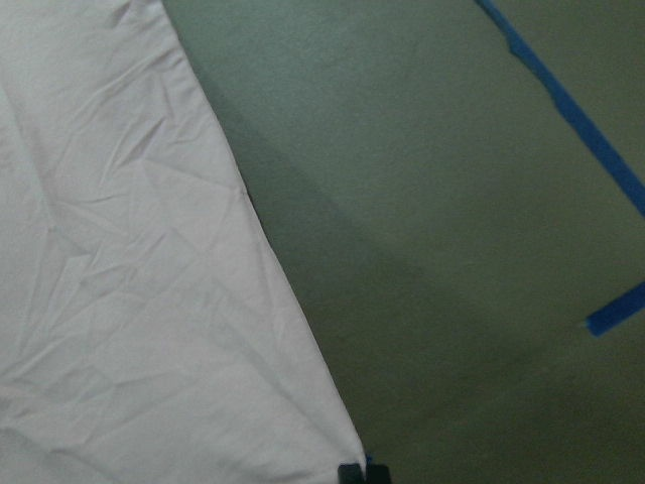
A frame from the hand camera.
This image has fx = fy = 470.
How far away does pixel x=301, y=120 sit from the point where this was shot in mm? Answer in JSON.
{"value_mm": 265}
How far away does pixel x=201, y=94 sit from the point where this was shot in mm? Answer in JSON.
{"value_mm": 276}
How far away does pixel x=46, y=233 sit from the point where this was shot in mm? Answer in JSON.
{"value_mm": 270}
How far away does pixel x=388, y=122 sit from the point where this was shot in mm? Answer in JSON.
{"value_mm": 258}
